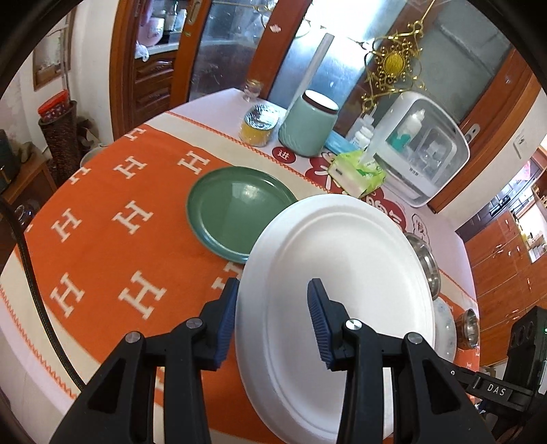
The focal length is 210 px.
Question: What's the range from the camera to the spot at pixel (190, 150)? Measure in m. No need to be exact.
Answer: That's 0.36 meters.

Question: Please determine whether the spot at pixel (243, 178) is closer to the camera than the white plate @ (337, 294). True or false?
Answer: False.

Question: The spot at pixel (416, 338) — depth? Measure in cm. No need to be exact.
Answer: Maybe 6 centimeters.

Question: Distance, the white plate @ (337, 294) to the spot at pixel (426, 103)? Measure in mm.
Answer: About 561 millimeters, straight-line.

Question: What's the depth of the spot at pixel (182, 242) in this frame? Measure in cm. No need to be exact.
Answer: Maybe 26 centimeters.

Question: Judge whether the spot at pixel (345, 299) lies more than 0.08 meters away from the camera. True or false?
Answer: True.

